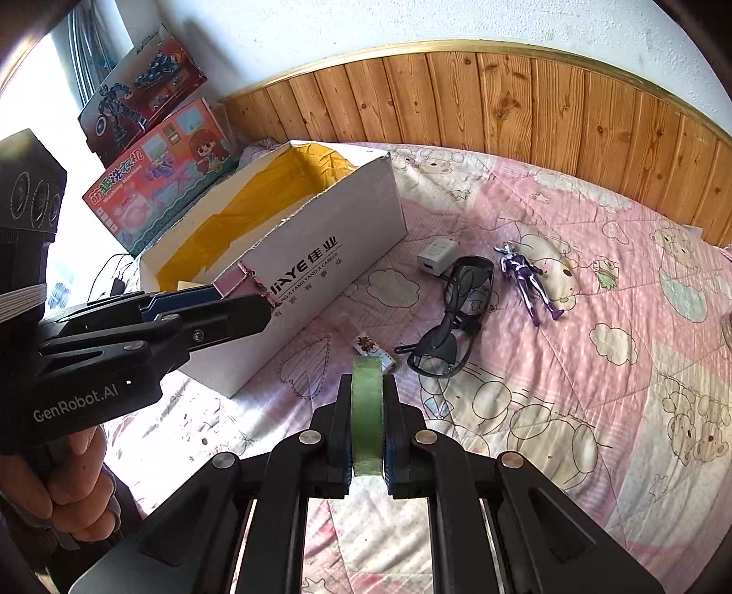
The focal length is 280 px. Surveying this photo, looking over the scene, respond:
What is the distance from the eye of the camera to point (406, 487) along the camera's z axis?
6.6 centimetres

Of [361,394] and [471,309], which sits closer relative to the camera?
[361,394]

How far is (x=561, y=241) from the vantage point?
0.268 m

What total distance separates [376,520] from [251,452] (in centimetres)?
13.8

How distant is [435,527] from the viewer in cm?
5.1

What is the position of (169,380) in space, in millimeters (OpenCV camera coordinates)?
(-275, 92, 325)

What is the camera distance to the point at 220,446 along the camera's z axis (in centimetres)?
25.1

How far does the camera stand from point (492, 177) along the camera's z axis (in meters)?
0.368

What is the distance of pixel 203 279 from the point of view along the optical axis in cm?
38.5

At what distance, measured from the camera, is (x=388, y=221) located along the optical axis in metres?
0.300

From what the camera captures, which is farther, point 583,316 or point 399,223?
point 399,223

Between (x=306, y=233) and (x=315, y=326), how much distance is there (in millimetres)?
105

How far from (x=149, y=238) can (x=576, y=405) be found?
3.168 ft

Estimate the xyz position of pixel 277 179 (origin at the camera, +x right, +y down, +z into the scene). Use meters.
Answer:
(-0.133, -0.212, 0.390)

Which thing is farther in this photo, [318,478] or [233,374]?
[233,374]

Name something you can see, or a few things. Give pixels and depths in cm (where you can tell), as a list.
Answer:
- white charger (438, 256): 28.7 cm
- small vial (372, 350)
- open white cardboard box (319, 270): 27.8 cm
- pink cartoon-print quilt (573, 366): 19.6 cm

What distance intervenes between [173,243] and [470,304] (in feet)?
1.295

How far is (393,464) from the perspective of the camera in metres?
0.071
